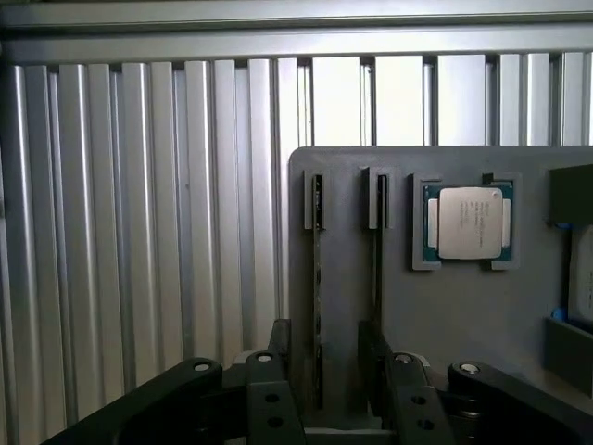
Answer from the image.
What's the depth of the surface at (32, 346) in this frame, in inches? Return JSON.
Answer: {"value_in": 9.4}
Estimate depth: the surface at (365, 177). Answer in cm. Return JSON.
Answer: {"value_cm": 21.6}
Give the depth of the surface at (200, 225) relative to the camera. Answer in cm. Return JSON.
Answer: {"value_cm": 23.6}
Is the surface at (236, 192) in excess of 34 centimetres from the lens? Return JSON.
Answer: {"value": false}
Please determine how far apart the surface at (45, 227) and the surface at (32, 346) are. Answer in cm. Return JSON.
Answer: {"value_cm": 8.0}
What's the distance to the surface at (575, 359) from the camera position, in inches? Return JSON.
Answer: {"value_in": 8.0}
